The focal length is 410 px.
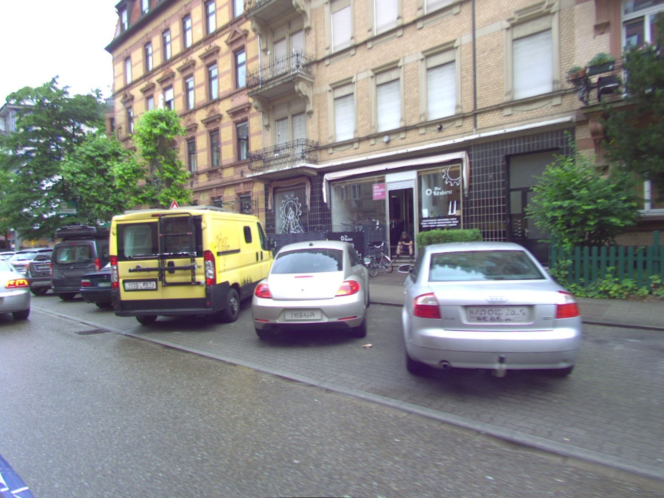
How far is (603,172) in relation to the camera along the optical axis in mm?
10294

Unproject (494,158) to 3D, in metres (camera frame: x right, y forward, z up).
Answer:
(5.06, 13.17, 2.76)

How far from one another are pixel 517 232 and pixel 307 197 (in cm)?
854

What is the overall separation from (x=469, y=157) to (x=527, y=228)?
2882 millimetres

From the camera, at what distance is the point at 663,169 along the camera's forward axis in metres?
7.90

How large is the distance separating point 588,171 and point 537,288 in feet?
23.3

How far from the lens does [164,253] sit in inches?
282

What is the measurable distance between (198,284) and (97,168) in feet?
66.1

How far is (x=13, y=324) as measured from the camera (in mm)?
8654

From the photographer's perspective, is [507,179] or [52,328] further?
[507,179]

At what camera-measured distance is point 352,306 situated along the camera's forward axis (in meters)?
5.94

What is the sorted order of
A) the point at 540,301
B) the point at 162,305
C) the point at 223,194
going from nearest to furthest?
the point at 540,301 < the point at 162,305 < the point at 223,194

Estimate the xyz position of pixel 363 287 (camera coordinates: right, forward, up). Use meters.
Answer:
(0.47, 6.33, -0.57)

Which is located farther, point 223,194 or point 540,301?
point 223,194

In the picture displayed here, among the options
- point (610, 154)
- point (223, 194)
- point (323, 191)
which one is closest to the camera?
point (610, 154)

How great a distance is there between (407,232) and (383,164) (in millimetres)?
2901

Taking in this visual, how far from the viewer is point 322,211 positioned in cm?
1778

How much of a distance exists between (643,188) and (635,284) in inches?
190

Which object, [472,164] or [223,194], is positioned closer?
[472,164]

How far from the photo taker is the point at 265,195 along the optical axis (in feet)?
65.1

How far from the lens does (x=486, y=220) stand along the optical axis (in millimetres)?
13303

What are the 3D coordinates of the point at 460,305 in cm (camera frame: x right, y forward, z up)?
(118, 385, -50)

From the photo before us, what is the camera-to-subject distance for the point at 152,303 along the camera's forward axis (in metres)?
7.28
